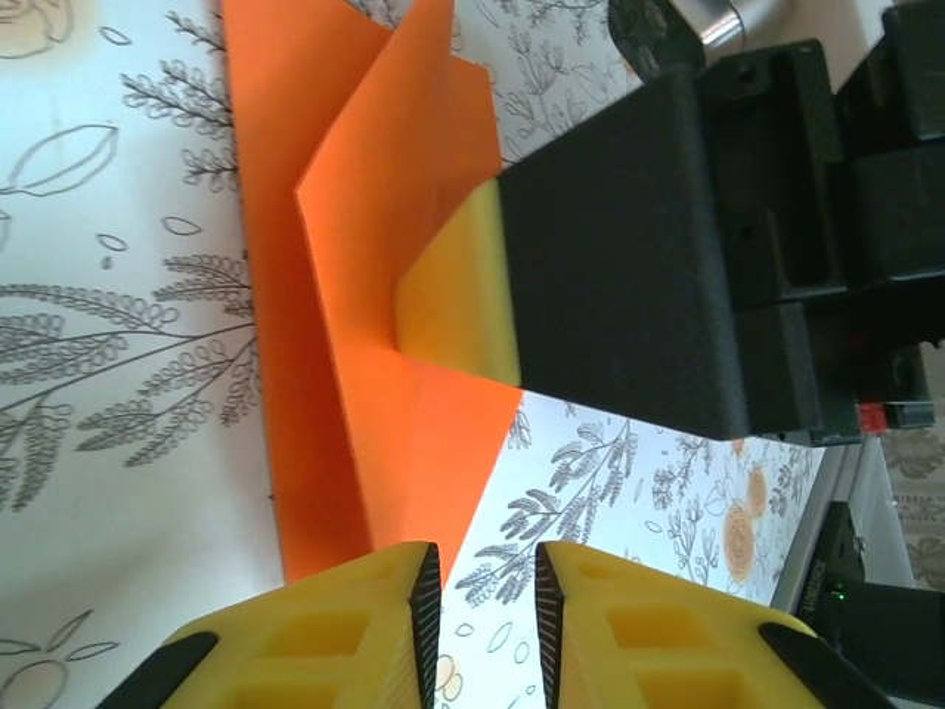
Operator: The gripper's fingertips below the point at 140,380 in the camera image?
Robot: yes
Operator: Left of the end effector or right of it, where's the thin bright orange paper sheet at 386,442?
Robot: left
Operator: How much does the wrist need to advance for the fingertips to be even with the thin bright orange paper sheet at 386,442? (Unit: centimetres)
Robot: 3.8
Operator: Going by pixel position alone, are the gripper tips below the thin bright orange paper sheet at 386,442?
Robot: yes
